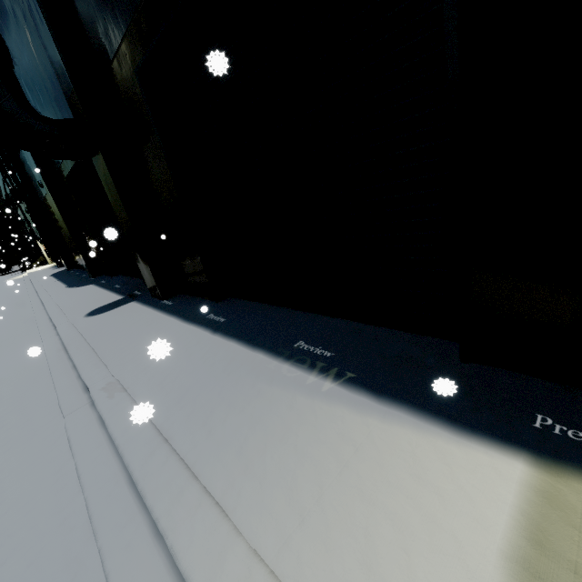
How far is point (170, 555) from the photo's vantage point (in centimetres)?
209

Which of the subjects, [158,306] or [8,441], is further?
[158,306]

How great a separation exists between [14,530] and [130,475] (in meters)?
1.06

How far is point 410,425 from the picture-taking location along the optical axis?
2.39 metres

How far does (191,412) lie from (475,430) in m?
2.69

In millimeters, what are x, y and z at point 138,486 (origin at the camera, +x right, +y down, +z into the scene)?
(-1281, 1648, 2447)

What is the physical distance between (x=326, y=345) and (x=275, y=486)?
1.90m

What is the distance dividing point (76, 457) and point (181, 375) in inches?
53.3

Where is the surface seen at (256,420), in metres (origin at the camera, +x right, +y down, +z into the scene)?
(-0.33, 1.27, 2.86)

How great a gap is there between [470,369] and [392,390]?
2.60 feet

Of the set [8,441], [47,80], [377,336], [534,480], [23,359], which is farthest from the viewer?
[47,80]

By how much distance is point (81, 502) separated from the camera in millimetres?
2773

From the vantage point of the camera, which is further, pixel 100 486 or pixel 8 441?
pixel 8 441

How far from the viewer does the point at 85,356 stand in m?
5.35

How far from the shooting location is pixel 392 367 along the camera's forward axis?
311 cm

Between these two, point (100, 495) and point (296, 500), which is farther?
point (100, 495)

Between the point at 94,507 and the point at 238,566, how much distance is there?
1.71 m

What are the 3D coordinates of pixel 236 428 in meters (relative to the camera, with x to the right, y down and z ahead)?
(-0.52, 1.33, 2.81)

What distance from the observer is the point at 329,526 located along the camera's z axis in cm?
185

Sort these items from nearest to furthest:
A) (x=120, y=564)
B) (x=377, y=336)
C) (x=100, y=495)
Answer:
1. (x=120, y=564)
2. (x=100, y=495)
3. (x=377, y=336)

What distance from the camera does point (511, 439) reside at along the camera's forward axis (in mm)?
2080

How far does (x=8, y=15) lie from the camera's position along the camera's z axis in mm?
8789

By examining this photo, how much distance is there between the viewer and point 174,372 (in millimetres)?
4078
